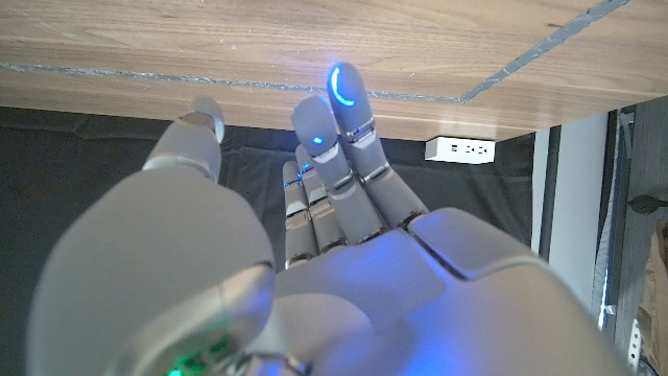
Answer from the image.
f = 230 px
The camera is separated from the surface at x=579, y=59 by 22.8 cm.
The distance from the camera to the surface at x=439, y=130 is 49.7 cm.
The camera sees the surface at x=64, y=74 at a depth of 37.0 cm.
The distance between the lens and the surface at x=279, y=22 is 21.2 cm.
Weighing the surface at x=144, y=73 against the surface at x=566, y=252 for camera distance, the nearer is the surface at x=144, y=73.
